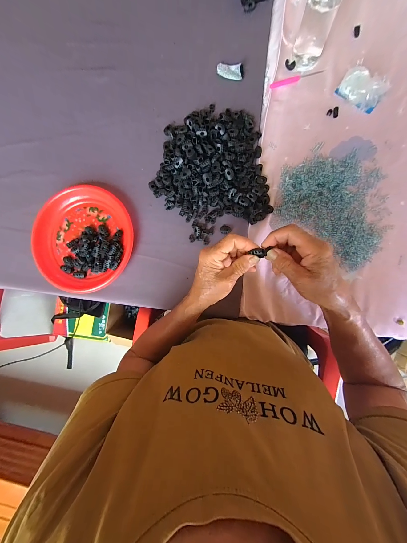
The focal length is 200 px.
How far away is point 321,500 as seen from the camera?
14.6 centimetres

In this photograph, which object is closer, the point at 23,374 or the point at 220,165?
the point at 220,165

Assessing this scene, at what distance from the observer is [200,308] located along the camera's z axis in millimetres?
286

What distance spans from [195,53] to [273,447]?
728mm

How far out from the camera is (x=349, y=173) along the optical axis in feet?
1.301

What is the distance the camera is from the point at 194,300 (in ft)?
0.920

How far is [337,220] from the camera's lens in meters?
0.401

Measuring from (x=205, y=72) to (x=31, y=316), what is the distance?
1.494 meters

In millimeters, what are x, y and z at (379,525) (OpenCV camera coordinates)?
(127, 183, 145)

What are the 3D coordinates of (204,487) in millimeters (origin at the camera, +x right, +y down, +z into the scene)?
(1, 155, 144)

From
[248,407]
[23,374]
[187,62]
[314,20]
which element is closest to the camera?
[248,407]

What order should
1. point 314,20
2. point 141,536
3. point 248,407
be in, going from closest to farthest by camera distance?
point 141,536 → point 248,407 → point 314,20

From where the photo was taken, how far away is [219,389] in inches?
8.70

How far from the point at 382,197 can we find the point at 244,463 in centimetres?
50.2

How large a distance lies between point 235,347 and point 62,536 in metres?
0.236

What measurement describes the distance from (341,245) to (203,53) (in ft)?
1.763

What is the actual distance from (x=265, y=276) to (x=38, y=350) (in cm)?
116.3

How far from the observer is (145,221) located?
1.450 ft

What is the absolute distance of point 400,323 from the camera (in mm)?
393

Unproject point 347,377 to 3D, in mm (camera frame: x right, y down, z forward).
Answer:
(233, 172, 327)

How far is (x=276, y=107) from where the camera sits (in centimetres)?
42.4

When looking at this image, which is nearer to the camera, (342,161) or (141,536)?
(141,536)

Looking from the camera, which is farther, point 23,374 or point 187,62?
point 23,374
